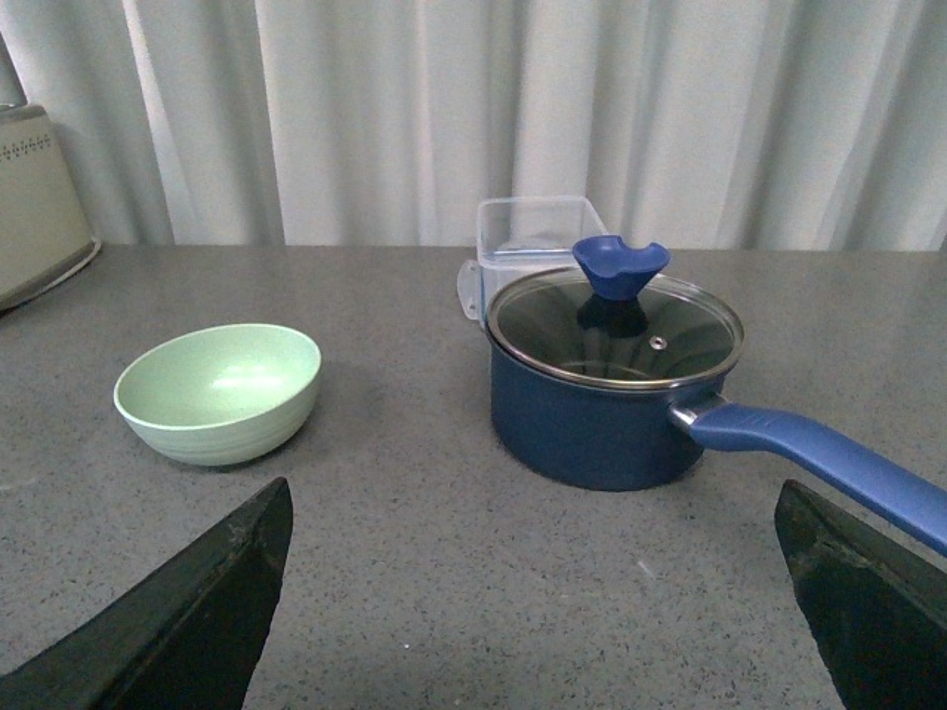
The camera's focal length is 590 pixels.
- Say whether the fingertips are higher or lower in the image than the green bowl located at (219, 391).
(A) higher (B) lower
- (B)
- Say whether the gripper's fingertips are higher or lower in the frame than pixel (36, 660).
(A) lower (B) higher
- (B)
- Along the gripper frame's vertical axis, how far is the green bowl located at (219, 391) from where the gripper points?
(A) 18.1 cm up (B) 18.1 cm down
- (B)
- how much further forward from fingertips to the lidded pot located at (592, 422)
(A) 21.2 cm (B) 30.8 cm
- (A)
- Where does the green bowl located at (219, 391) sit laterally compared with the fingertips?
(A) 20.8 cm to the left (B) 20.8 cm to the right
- (A)
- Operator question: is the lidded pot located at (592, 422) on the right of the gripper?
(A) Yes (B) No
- (A)
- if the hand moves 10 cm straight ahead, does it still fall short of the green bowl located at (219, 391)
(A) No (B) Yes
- (B)
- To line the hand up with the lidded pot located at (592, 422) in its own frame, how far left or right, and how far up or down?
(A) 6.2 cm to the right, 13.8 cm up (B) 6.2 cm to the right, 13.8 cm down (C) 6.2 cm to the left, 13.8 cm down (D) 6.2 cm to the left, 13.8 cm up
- (B)
